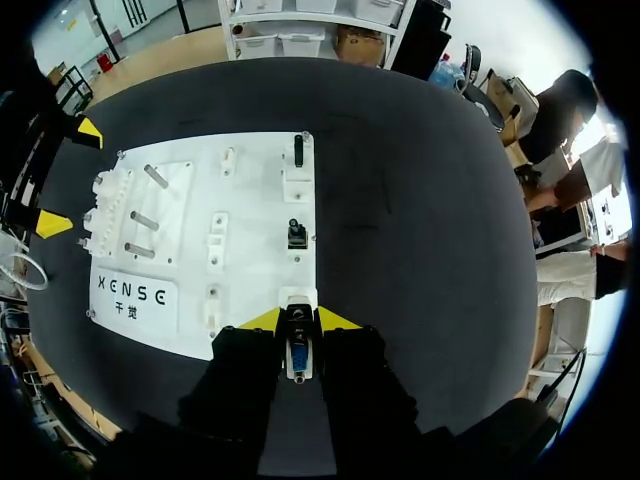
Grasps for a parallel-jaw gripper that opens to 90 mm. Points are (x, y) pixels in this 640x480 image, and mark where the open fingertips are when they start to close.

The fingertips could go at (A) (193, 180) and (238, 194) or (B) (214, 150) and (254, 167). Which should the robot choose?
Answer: B

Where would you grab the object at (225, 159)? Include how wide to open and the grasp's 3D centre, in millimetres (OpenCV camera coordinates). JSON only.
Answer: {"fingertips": [[217, 158], [243, 166]], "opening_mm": 36, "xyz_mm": [-86, -79, 213]}

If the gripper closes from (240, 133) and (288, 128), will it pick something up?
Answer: No

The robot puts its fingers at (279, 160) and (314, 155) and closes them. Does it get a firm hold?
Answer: Yes

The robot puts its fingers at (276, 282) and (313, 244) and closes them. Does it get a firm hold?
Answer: No

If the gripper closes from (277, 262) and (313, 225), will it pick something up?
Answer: Yes

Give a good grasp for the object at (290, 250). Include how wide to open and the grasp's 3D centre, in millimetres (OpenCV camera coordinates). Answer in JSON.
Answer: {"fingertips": [[276, 240], [318, 242]], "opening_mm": 38, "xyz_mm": [-10, 7, 190]}

